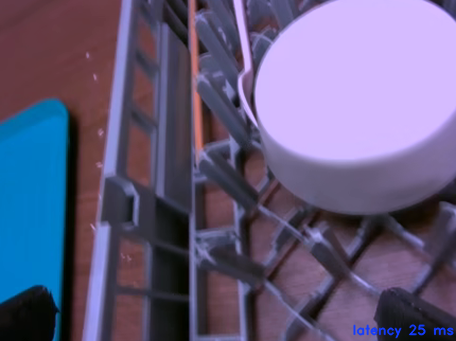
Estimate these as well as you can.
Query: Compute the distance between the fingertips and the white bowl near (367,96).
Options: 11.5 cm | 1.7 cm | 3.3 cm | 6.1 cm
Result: 11.5 cm
